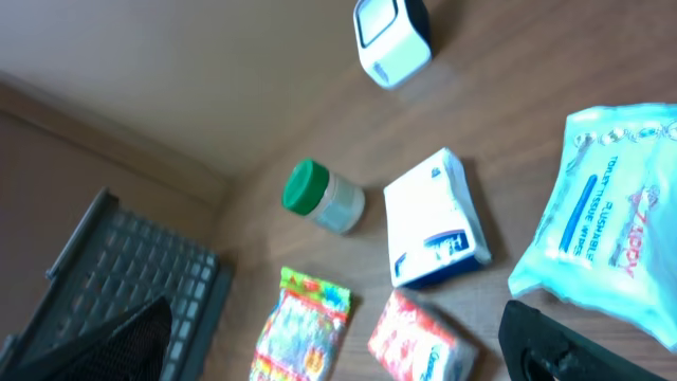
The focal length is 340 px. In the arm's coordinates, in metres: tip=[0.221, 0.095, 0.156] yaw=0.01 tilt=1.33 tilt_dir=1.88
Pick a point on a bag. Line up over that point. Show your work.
Bag: at (600, 255)
Spot straight below the gripper: below the picture
Error right in the picture ≈ 0.043 m
Error up in the picture ≈ 0.050 m
Picture right, in the arm's axes = (cos(yaw), sin(yaw)) = (cos(0.01), sin(0.01)) = (1.000, 0.010)
Picture up, in the arm's axes = (-sin(yaw), cos(yaw)) = (-0.010, 1.000)
Move = error right · picture right + error up · picture up = 0.043 · (1.000, 0.010) + 0.050 · (-0.010, 1.000) = (0.042, 0.050) m
New position = tip + move = (0.221, 0.095) + (0.042, 0.050) = (0.263, 0.145) m
Length of the move = √(0.042² + 0.050²) = 0.065 m
Lined up before moving (within 0.02 m)? 0.065 ≥ 0.02, so no
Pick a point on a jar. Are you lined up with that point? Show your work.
Jar: at (321, 196)
Spot straight below the gripper: below the picture
Error right in the picture ≈ -0.156 m
Error up in the picture ≈ 0.216 m
Picture right, in the arm's axes = (cos(yaw), sin(yaw)) = (cos(0.01), sin(0.01)) = (1.000, 0.010)
Picture up, in the arm's axes = (-sin(yaw), cos(yaw)) = (-0.010, 1.000)
Move = error right · picture right + error up · picture up = -0.156 · (1.000, 0.010) + 0.216 · (-0.010, 1.000) = (-0.158, 0.214) m
New position = tip + move = (0.221, 0.095) + (-0.158, 0.214) = (0.063, 0.309) m
Length of the move = √((-0.158)² + 0.214²) = 0.266 m
Lined up (within 0.02 m)? 0.266 ≥ 0.02, so no
